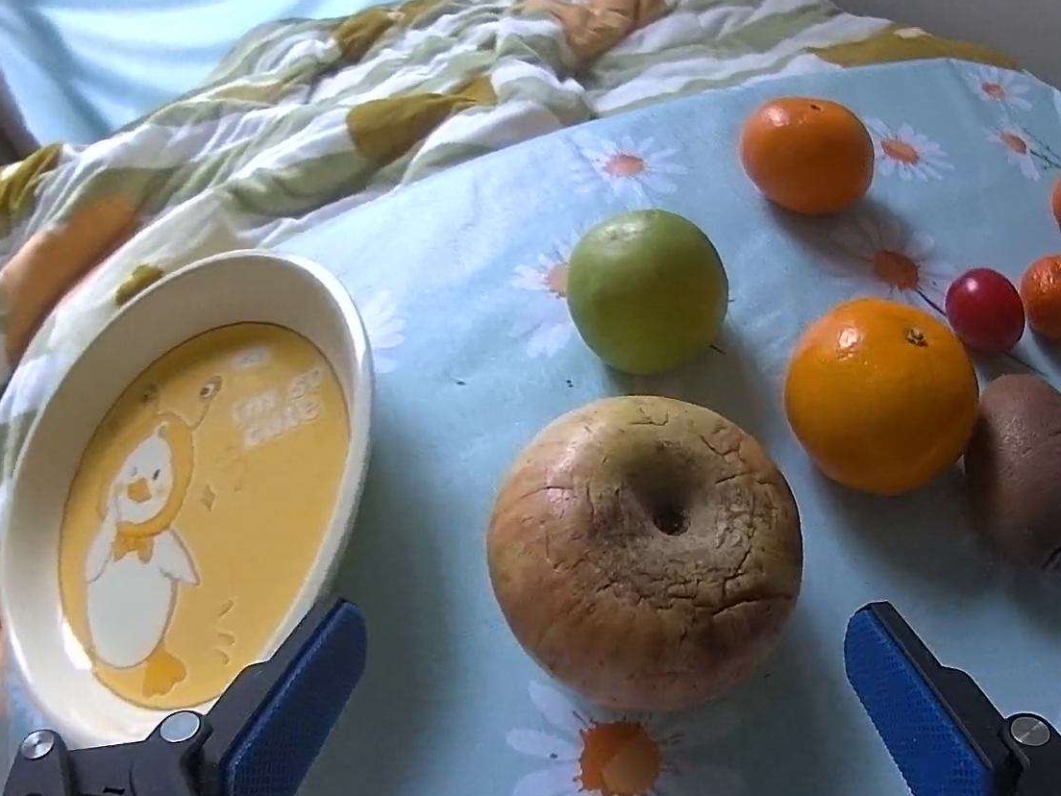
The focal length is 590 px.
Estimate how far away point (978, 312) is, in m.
0.179
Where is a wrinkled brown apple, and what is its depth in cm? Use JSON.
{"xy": [644, 551], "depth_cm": 10.8}
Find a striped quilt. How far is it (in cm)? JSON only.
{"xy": [382, 80], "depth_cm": 71.4}
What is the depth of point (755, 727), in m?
0.143
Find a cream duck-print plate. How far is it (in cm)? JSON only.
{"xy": [190, 503], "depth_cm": 18.1}
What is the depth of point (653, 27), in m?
0.703
